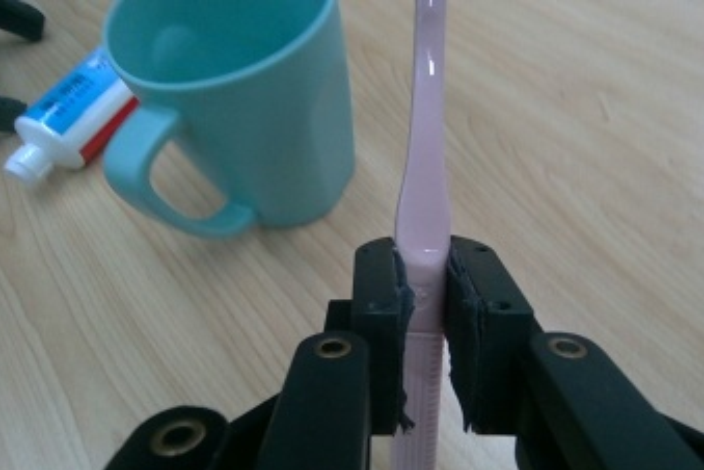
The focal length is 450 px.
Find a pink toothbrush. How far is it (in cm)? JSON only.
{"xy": [420, 446], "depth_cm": 10.6}
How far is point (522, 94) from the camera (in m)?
0.260
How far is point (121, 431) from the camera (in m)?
0.192
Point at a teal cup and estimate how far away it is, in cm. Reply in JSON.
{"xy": [258, 102], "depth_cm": 15.0}
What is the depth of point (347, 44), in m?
0.297
